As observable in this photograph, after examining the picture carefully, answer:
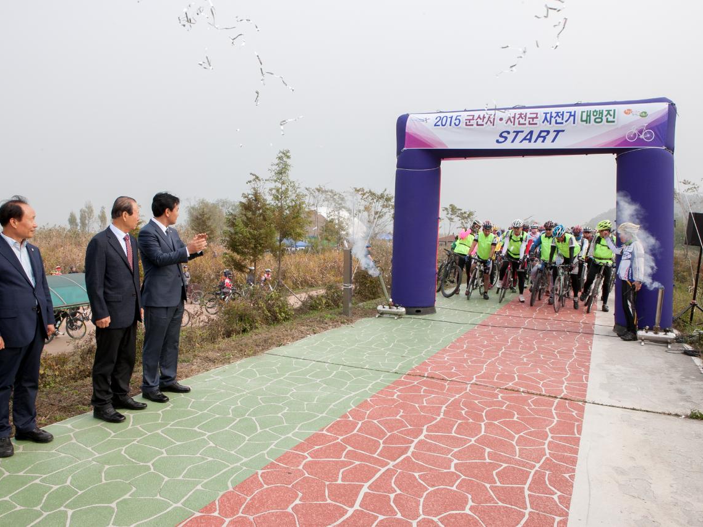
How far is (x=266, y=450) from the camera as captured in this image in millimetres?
3143

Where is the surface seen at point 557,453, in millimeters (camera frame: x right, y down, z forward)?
(1344, 1241, 3189)

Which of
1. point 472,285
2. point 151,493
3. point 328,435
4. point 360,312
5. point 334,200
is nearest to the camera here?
point 151,493

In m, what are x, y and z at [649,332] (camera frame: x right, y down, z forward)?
(3.99, 0.92, 6.56)

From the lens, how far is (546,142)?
7232 millimetres

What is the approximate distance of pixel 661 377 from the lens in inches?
196

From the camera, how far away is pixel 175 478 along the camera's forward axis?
2762 mm

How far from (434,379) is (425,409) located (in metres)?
0.86

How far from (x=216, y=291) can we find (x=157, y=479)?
9705mm

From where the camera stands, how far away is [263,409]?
152 inches

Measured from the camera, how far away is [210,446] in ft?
10.4

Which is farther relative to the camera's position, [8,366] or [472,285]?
[472,285]

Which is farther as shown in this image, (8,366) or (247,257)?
(247,257)

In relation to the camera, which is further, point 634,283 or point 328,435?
point 634,283

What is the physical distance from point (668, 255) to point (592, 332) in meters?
1.49

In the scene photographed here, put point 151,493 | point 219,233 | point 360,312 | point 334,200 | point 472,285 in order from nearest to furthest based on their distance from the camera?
1. point 151,493
2. point 360,312
3. point 472,285
4. point 334,200
5. point 219,233

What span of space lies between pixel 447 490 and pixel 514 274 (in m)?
8.62

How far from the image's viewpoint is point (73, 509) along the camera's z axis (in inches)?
95.4

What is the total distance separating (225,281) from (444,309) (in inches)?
234

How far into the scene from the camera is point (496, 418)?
3.77 metres

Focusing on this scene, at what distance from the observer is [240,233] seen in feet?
38.4

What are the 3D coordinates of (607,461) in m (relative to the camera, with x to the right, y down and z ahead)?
(1.62, 1.26, 3.10)

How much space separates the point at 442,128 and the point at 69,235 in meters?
17.4
